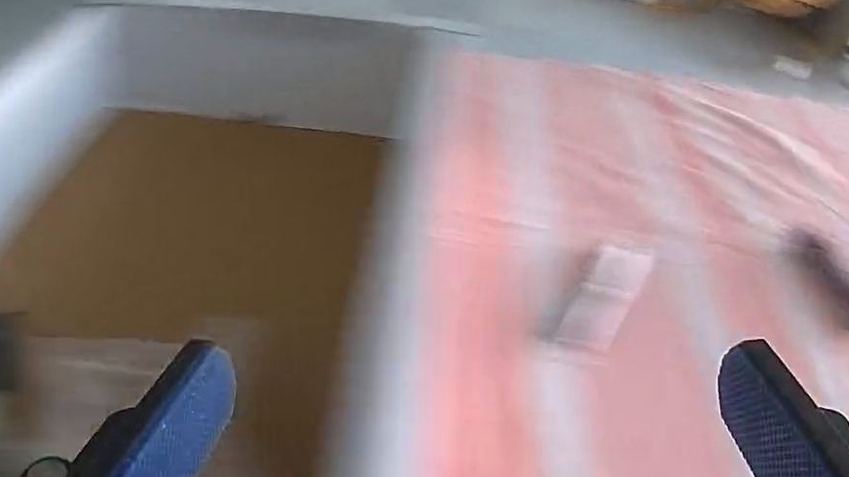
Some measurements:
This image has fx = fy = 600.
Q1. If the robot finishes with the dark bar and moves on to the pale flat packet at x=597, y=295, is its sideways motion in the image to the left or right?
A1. left

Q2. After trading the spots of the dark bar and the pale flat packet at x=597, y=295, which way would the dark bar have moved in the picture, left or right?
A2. left

